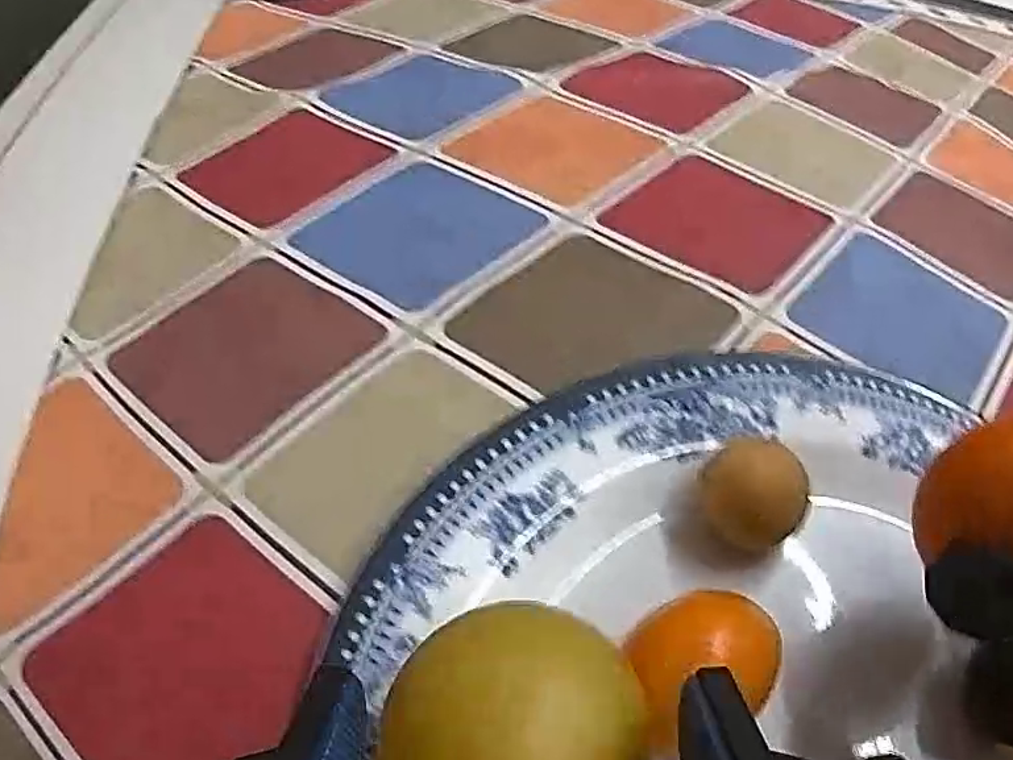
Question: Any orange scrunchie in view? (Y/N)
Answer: N

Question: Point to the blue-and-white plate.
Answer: <480, 510>

